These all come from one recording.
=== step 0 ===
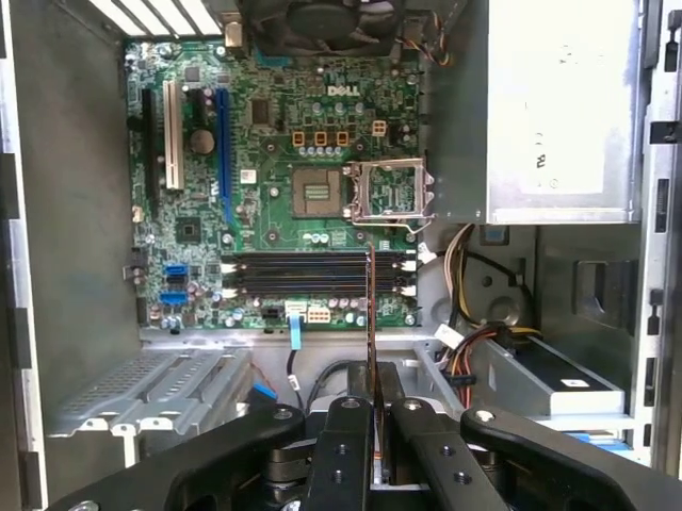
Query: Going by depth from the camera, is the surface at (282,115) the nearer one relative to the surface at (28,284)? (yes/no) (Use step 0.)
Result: no
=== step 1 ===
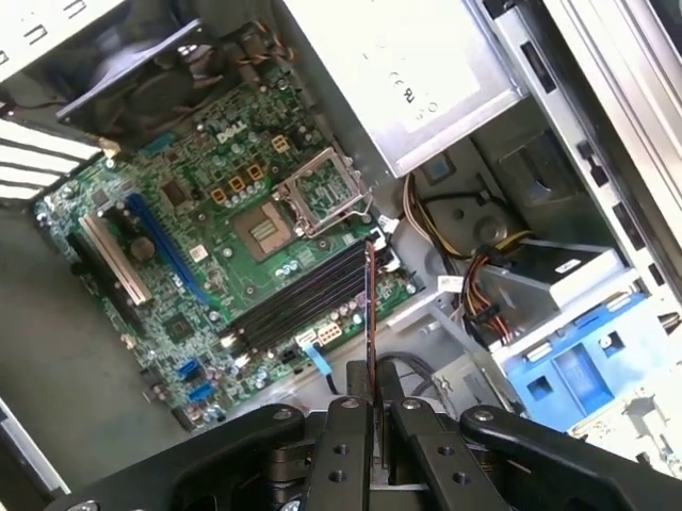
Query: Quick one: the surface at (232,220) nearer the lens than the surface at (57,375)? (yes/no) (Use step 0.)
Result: no
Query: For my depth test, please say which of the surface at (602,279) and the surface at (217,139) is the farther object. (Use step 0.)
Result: the surface at (217,139)
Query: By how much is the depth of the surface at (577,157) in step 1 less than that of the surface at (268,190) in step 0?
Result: 150 mm
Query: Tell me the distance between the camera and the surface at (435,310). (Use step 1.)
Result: 344 mm
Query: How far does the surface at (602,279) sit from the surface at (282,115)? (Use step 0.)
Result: 265 mm
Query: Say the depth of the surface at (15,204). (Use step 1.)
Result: 345 mm
